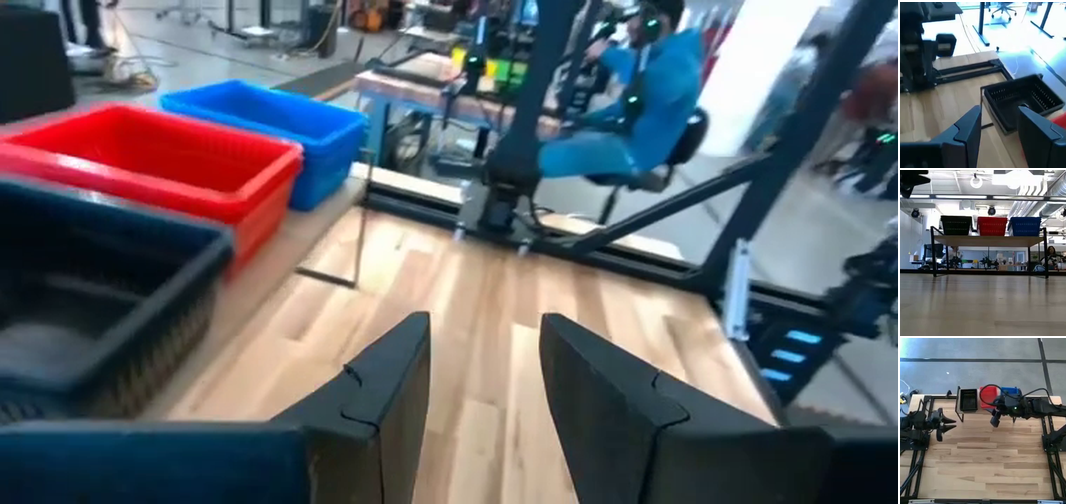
| the black basket located at (96, 303) depth along approach from fingertips | 14 cm |
